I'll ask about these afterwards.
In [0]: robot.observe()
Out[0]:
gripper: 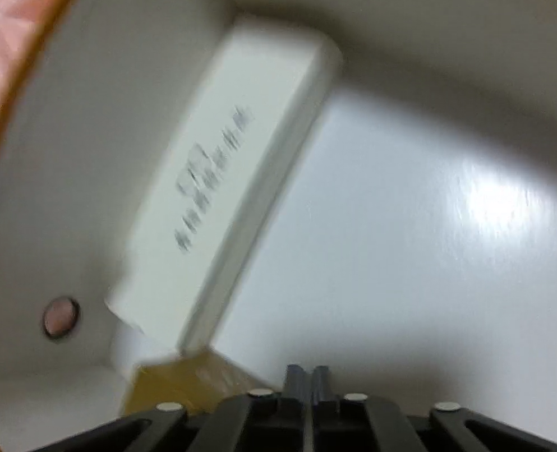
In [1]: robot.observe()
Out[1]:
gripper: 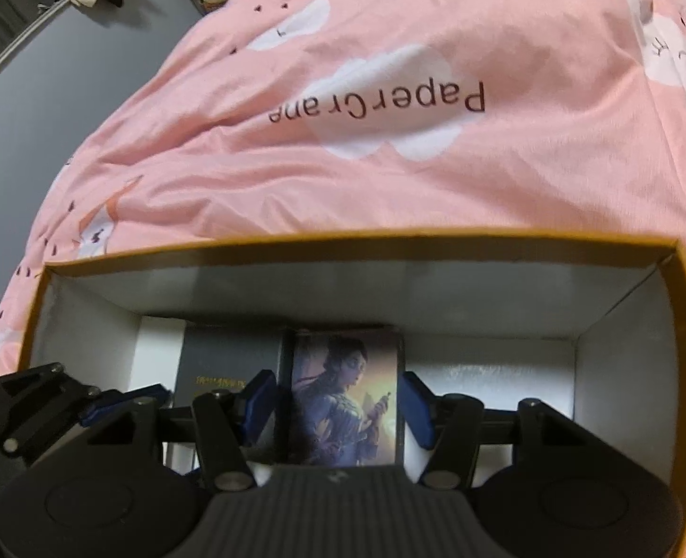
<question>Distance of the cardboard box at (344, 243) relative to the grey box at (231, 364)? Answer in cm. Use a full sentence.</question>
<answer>The distance of the grey box at (231, 364) from the cardboard box at (344, 243) is about 11.8 cm.</answer>
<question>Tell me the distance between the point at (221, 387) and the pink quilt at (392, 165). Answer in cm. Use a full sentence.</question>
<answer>The direct distance between the point at (221, 387) and the pink quilt at (392, 165) works out to 19.6 cm.</answer>
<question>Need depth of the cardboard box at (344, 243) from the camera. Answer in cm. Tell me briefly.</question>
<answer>The depth of the cardboard box at (344, 243) is 10.3 cm.</answer>
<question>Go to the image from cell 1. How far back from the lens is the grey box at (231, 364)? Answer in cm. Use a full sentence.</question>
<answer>The picture puts the grey box at (231, 364) at a depth of 18.5 cm.</answer>
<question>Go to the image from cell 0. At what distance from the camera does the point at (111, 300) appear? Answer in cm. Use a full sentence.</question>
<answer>The camera is separated from the point at (111, 300) by 19.0 cm.</answer>
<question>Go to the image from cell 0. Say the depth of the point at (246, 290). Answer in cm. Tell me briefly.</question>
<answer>The point at (246, 290) is at a depth of 19.8 cm.</answer>
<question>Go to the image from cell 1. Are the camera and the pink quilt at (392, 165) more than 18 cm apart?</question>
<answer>Yes.</answer>
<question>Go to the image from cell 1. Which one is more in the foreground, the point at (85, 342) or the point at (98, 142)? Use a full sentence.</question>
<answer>Measured from the camera, the closer of the point at (85, 342) and the point at (98, 142) is the point at (85, 342).</answer>
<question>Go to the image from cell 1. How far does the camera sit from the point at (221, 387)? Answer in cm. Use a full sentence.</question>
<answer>Judging by eye, the point at (221, 387) is 18.2 cm from the camera.</answer>
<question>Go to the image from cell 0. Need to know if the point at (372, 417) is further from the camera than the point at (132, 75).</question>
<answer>No.</answer>
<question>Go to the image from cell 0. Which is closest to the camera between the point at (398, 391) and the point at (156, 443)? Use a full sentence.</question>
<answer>Weighing the point at (398, 391) against the point at (156, 443) for camera distance, the nearer is the point at (156, 443).</answer>
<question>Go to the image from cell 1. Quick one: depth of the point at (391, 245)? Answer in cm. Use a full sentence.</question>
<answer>The camera is separated from the point at (391, 245) by 9.9 cm.</answer>
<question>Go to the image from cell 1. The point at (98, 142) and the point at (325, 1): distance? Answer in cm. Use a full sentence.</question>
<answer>distance from the point at (98, 142) to the point at (325, 1) is roughly 34.2 cm</answer>
